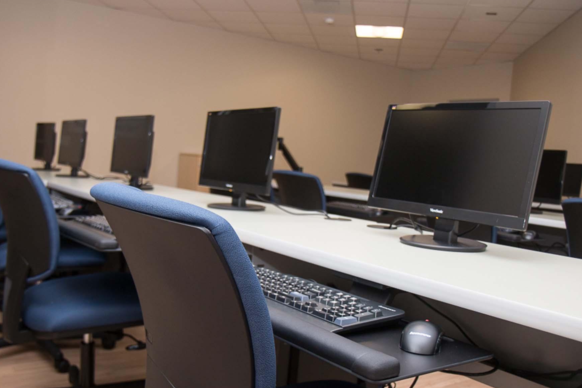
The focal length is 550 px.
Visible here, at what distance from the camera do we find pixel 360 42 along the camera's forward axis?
8151 mm

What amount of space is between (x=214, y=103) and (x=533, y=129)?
6.95m

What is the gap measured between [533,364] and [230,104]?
7228 millimetres

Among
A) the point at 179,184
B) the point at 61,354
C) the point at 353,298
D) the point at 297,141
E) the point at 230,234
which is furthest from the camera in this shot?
the point at 297,141

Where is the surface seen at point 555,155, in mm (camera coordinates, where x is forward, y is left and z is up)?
(4233, -2015, 292)

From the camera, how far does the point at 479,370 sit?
4.24 ft

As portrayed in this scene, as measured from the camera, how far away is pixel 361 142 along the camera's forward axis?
32.8 ft

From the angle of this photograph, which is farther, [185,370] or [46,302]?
[46,302]

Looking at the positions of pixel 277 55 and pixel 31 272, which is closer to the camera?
pixel 31 272

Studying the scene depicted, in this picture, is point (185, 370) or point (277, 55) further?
point (277, 55)

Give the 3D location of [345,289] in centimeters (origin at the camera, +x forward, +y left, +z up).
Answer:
(162, -16, -28)

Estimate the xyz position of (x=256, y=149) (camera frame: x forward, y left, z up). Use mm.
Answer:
(2274, 142, 184)

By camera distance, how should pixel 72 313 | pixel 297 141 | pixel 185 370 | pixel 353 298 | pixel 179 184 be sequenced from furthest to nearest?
pixel 297 141
pixel 179 184
pixel 72 313
pixel 353 298
pixel 185 370

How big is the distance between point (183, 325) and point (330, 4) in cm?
591

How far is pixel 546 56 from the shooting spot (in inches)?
273

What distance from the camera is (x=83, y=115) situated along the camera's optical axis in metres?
6.80

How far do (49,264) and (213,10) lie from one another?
567cm

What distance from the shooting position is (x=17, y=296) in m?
1.71

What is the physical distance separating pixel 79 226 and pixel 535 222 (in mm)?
2512

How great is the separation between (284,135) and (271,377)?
326 inches

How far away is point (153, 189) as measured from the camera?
3415 millimetres

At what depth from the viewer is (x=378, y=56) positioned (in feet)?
30.2

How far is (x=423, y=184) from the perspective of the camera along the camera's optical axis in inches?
59.8
